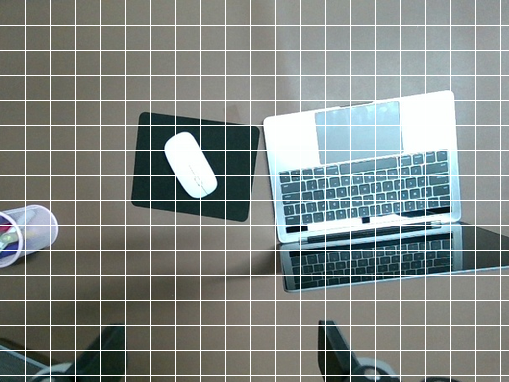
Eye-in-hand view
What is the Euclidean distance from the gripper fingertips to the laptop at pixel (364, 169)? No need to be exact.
roughly 438 millimetres
